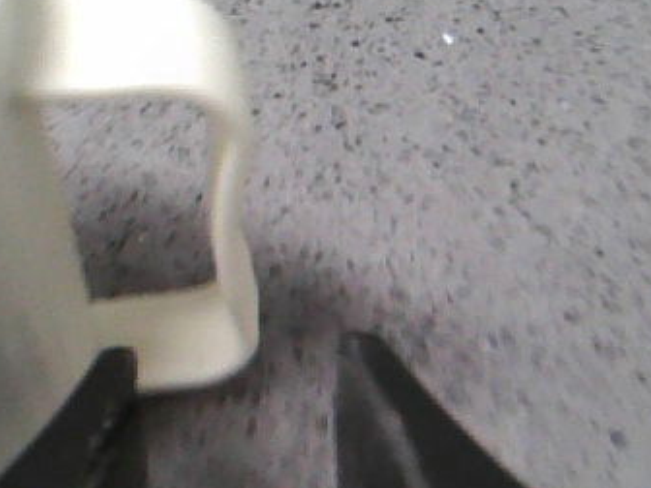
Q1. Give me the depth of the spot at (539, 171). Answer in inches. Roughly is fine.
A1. 8 in from the camera.

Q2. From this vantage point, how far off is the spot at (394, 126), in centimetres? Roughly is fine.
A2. About 21 cm from the camera.

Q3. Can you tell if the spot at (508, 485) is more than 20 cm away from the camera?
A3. No.

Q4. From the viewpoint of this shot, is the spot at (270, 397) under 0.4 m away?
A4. Yes.

